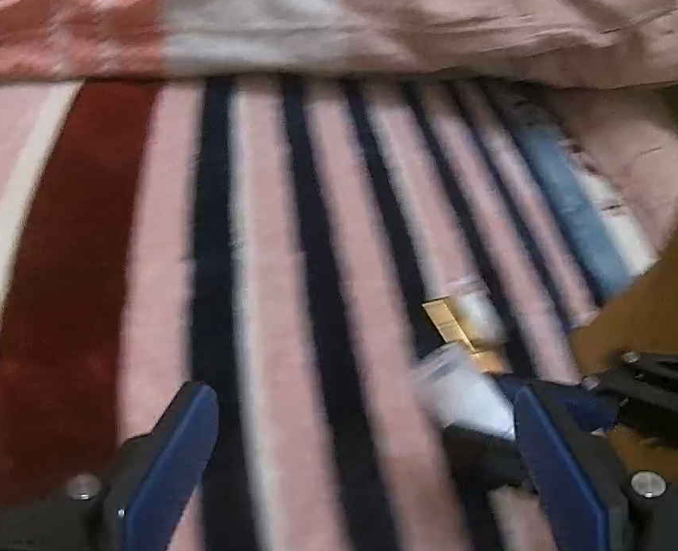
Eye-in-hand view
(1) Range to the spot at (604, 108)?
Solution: 0.559 m
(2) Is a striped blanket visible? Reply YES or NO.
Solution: YES
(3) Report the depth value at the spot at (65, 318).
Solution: 0.225 m
